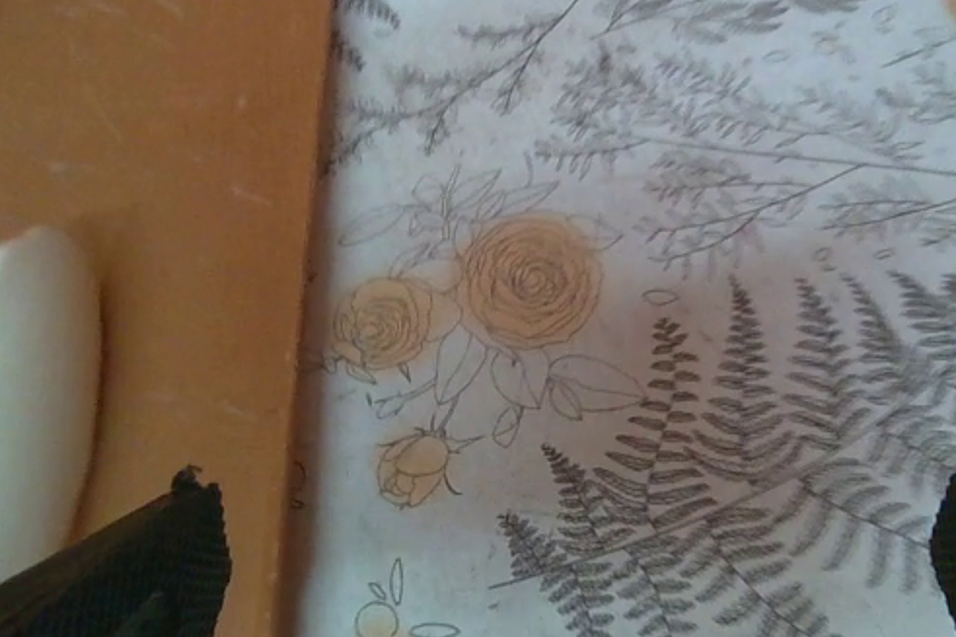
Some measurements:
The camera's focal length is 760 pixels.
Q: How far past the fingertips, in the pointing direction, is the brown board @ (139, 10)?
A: about 19 centimeters
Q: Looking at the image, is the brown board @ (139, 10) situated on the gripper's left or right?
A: left
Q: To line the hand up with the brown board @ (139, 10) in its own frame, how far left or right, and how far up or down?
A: left 14 centimeters; up 4 centimeters
